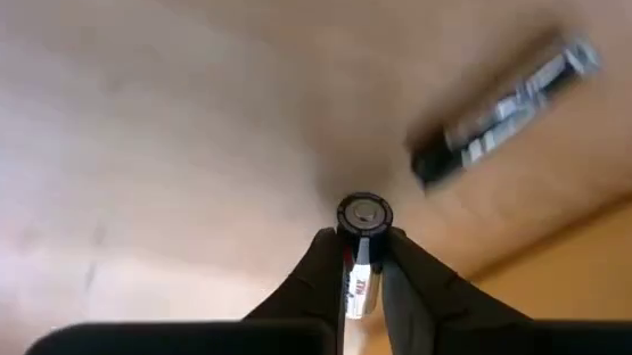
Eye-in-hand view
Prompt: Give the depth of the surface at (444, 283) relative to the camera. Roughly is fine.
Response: ~3 inches

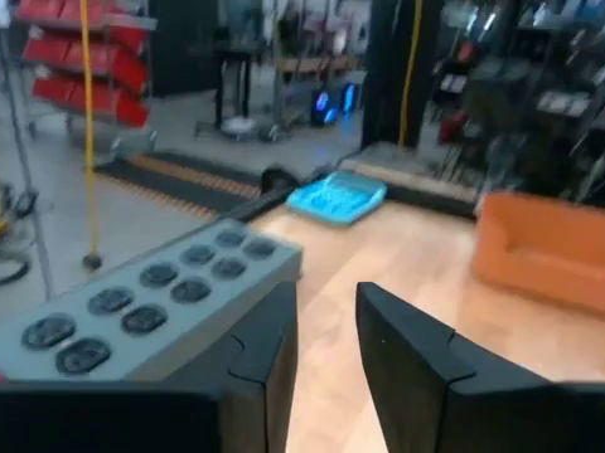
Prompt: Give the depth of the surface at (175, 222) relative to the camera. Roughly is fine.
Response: ~100 inches

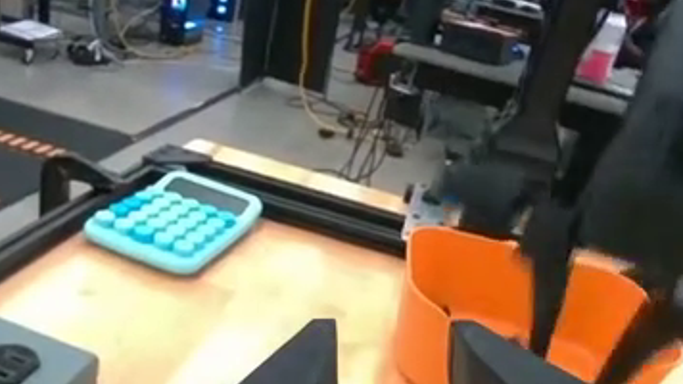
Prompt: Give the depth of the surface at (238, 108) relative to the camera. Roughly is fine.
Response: ~157 inches

